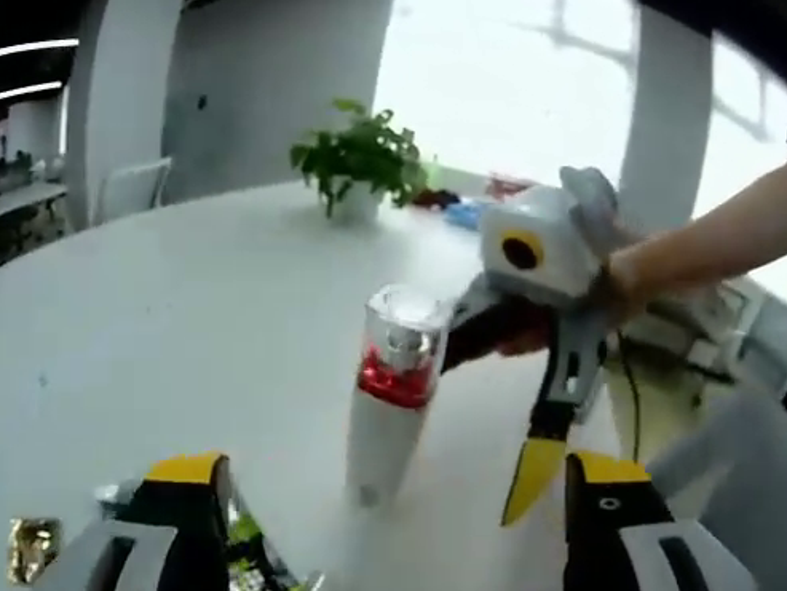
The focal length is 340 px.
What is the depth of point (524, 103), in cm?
189.6
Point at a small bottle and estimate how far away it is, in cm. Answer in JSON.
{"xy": [406, 321], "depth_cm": 14.7}
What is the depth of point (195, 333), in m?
0.365
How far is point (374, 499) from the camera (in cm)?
20.2
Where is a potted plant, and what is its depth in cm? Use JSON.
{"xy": [366, 162], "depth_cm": 78.6}
